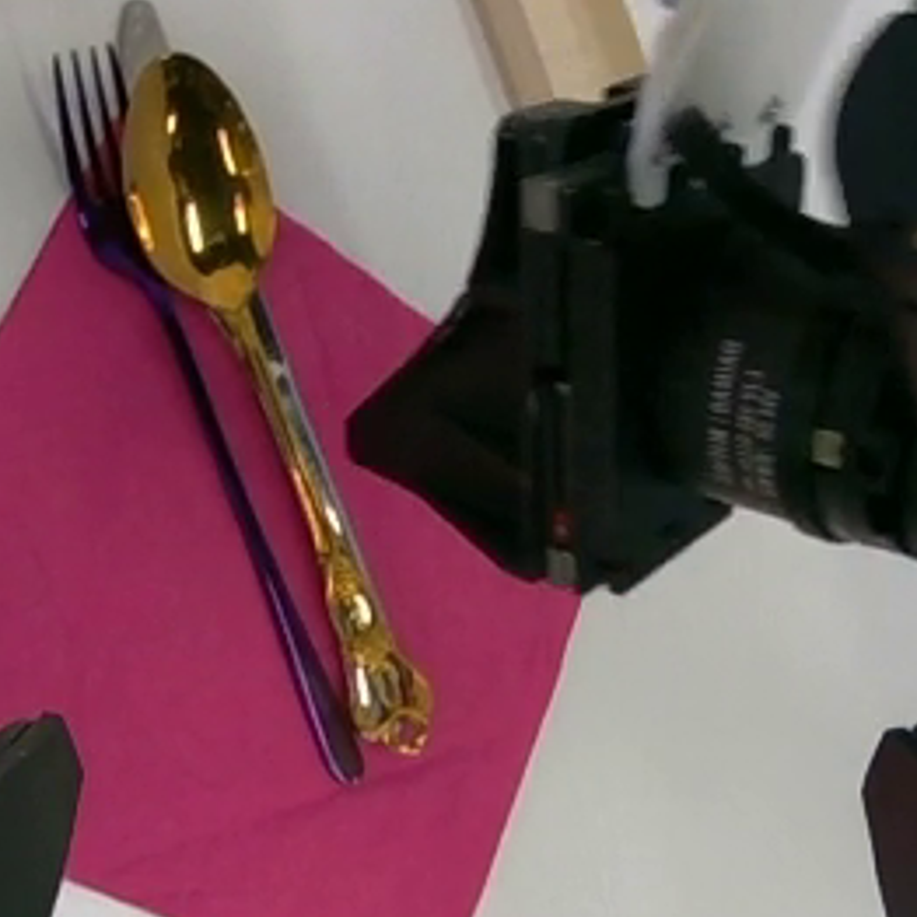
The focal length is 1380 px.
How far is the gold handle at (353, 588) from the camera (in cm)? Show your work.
Actual span ≈ 14.2 cm
Edges: (258, 294), (407, 753)
Span in the image = √((407 - 258)² + (753 - 294)²) = 483 px
Distance from the camera = focal length · actual span / span in the image = 1380 · 14.2 / 483 = 40.6 cm
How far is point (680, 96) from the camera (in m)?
0.242
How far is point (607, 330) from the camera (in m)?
0.256
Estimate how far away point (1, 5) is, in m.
0.369
